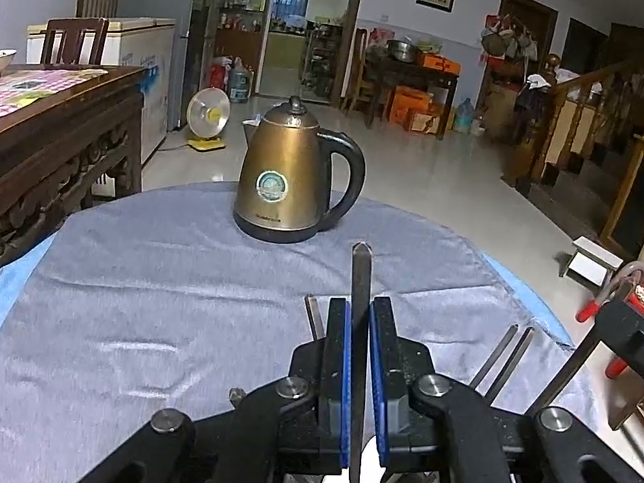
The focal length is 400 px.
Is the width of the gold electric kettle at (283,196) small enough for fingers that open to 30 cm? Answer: Yes.
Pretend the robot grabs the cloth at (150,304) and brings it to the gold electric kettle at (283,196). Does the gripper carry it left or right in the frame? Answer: Right.
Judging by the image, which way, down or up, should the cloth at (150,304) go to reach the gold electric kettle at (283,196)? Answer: Up.
